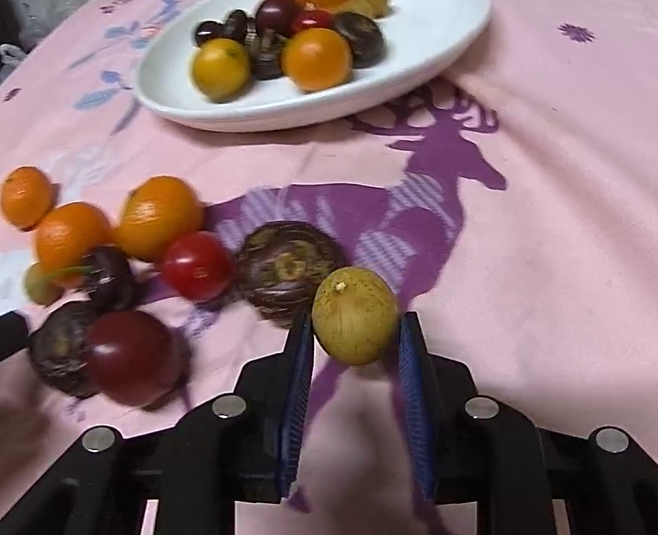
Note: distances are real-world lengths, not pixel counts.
range pixel [255, 257] to pixel [406, 470]: 93 mm.
range pixel [241, 320] to pixel [50, 378]: 91 mm.
range pixel [557, 329] to pixel [606, 54]: 201 mm.
